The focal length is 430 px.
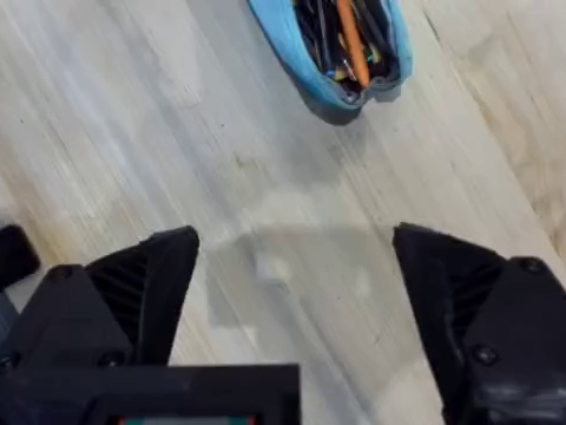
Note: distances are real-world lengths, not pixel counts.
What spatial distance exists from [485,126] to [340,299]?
7.97 inches

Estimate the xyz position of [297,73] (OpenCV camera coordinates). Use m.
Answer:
(0.011, -0.099, 0.308)

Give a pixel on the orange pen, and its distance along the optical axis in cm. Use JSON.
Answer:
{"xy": [349, 43], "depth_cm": 33.6}

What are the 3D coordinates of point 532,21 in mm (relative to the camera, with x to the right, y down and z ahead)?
(224, -171, 379)

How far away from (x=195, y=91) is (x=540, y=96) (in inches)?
12.18

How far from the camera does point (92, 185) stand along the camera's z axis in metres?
0.386

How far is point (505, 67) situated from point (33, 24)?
42.0 cm

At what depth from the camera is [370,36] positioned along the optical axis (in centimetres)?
34.9

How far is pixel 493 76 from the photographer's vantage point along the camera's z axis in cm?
38.1

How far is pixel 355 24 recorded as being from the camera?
34.0 cm

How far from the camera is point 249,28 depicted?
1.247 ft

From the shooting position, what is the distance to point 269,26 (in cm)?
32.5

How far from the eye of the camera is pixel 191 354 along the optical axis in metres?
0.390

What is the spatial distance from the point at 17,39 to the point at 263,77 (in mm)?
219

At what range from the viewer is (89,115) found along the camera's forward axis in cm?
38.3
